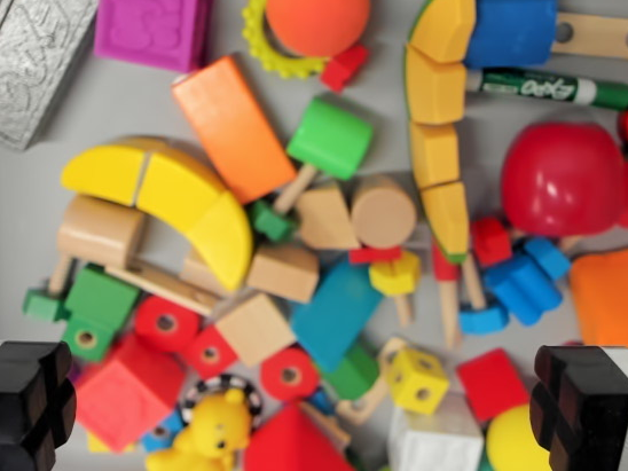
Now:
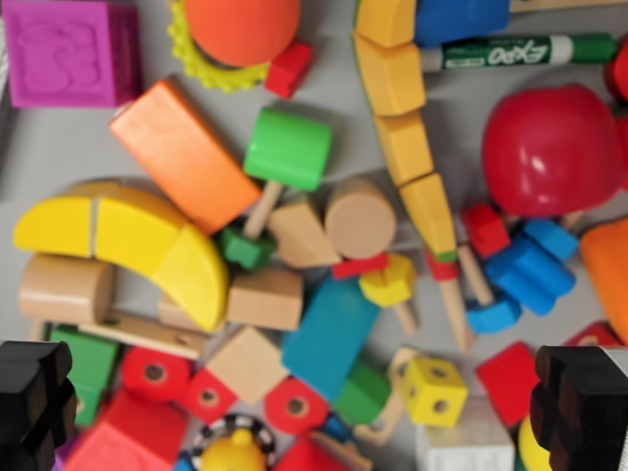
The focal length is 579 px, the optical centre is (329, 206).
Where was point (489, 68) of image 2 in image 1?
[520, 97]
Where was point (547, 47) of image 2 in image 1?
[574, 87]
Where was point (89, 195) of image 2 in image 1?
[142, 149]
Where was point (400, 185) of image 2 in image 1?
[424, 187]
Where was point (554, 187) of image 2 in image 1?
[561, 211]
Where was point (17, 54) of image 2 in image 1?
[108, 8]
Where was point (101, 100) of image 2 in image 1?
[176, 64]
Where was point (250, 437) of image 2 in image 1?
[242, 397]
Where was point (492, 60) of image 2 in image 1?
[524, 90]
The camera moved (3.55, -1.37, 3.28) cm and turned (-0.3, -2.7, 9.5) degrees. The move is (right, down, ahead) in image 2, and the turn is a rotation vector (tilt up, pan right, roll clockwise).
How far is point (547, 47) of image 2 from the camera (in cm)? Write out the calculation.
Match in image 1: (574, 87)
Lens distortion: small
Corrected for the turn = (574, 87) rotated by (0.3, 2.7, -9.5) degrees = (583, 39)
Disparity in x = 583 - 547 = 36 px
Pixels from centre = 583 - 329 = 254 px
Depth = (focal length * move right - pixels from centre * move ahead) / disparity = (579 * 3.55 - 254 * 3.28) / 36 = (2055.45 - 833.12) / 36 = 1222.33 / 36 = 34.0 cm
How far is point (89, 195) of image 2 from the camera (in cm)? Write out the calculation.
Match in image 1: (142, 149)
Lens distortion: small
Corrected for the turn = (142, 149) rotated by (0.3, 2.7, -9.5) degrees = (165, 176)
Disparity in x = 165 - 89 = 76 px
Pixels from centre = 165 - 329 = -164 px
Depth = (focal length * move right - pixels from centre * move ahead) / disparity = (579 * 3.55 - (-164) * 3.28) / 76 = (2055.45 - (-537.92)) / 76 = 2593.37 / 76 = 34.1 cm
